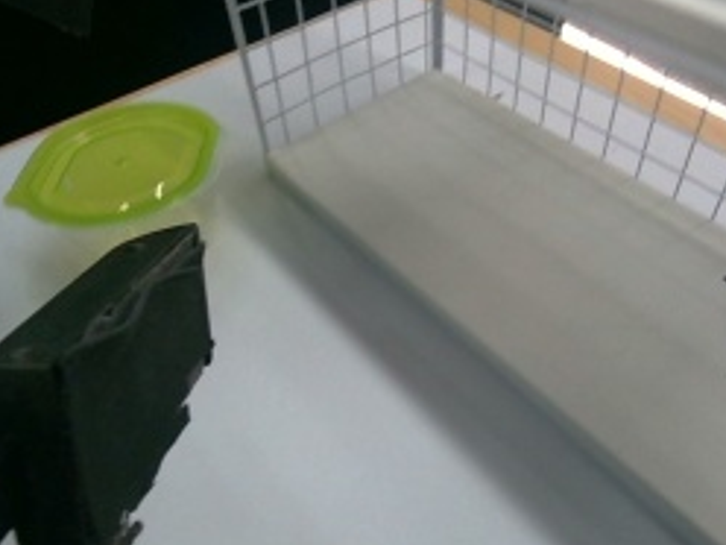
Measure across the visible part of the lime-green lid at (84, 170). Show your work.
True size ≈ 11.1 cm
Edges: (12, 185), (216, 144)
Size in the image = √((216 − 12)² + (185 − 144)²) = 208 px
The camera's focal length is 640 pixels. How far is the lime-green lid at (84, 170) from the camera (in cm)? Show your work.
Distance from the camera = focal length × true size / size in the image = 640 × 11.1 / 208 = 34.2 cm
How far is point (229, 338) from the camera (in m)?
0.330
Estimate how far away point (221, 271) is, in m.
0.362
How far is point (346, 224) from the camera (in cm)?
36.3
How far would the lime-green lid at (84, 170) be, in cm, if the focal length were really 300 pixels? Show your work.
Distance from the camera = focal length × true size / size in the image = 300 × 11.1 / 208 = 16.0 cm
